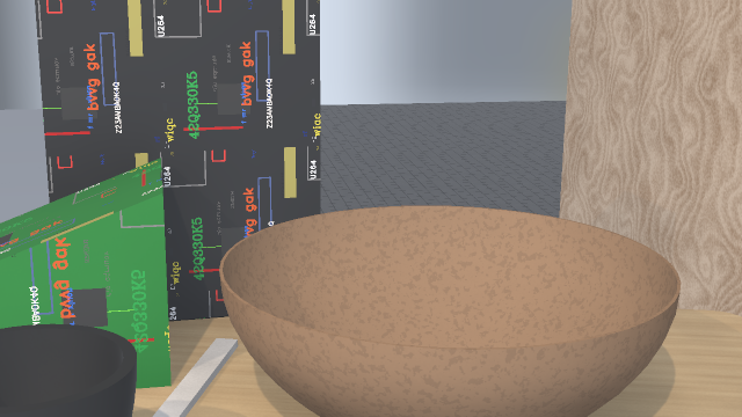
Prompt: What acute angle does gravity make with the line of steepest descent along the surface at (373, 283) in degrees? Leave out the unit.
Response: 38

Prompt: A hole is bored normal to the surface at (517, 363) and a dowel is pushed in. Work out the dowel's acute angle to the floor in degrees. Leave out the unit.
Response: 5

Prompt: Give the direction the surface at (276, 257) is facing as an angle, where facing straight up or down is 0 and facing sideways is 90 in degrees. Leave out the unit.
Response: 75

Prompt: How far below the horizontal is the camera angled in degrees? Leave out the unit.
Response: 15

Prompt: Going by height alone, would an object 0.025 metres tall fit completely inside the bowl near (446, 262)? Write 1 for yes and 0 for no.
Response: 1

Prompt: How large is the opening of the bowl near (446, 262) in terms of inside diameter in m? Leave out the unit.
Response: 0.153

